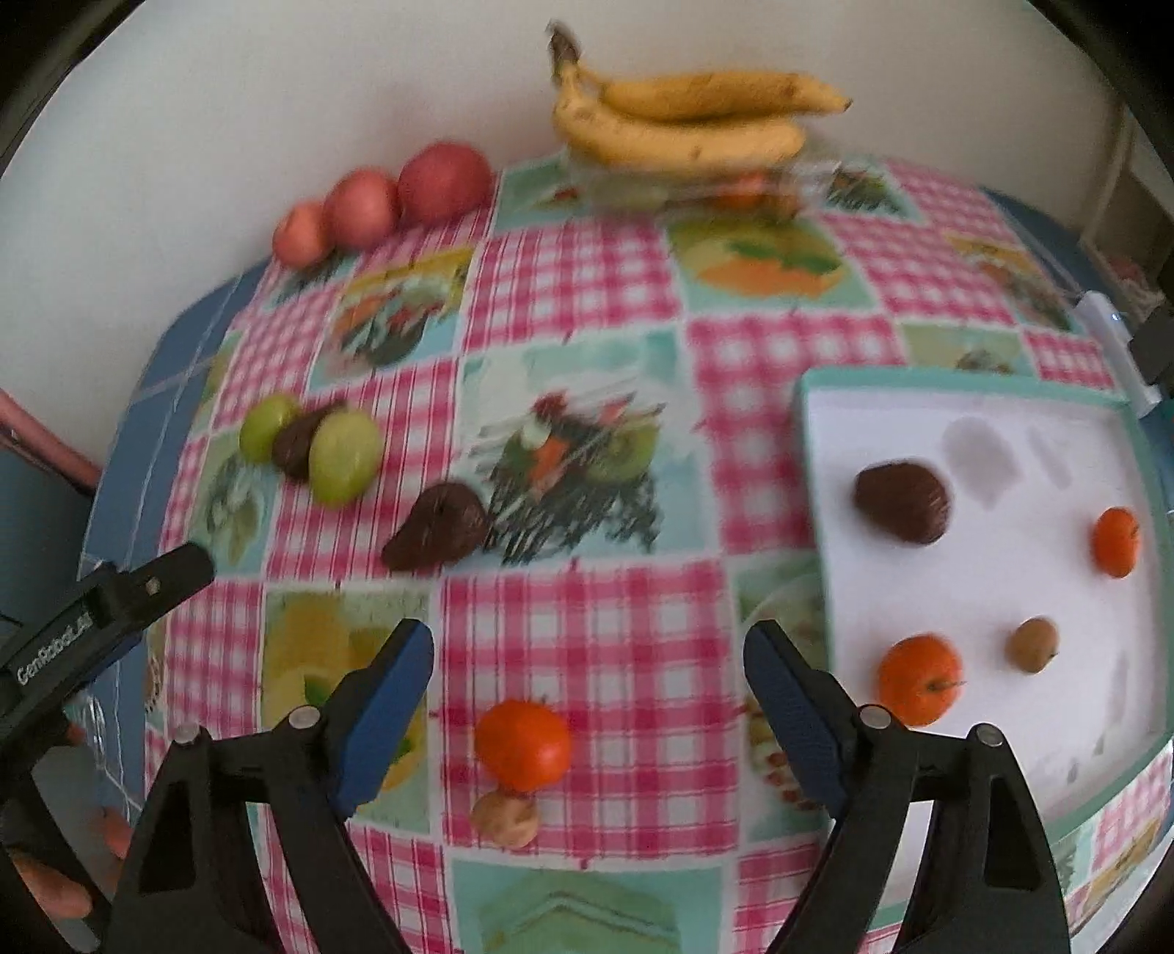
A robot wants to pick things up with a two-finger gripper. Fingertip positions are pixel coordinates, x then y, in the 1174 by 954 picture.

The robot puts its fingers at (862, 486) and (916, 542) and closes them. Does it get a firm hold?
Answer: No

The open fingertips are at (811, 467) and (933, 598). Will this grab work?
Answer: No

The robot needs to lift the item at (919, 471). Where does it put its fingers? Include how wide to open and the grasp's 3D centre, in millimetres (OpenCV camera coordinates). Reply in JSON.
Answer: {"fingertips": [[891, 445], [892, 591]], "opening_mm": 68, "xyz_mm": [134, 4, 162]}

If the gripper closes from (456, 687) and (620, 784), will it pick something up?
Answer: Yes

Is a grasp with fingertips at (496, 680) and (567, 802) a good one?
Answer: Yes

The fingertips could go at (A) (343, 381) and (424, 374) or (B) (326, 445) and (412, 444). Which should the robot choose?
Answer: B

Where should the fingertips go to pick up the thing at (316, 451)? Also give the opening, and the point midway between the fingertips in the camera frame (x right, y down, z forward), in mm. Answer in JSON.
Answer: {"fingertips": [[330, 547], [384, 398]], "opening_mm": 87, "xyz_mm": [-121, -18, 216]}

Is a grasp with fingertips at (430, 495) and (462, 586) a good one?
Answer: Yes

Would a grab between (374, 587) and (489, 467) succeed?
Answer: Yes

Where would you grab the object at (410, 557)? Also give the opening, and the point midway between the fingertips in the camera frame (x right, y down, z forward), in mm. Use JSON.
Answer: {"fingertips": [[414, 486], [483, 606]], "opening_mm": 70, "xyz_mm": [-62, 17, 193]}

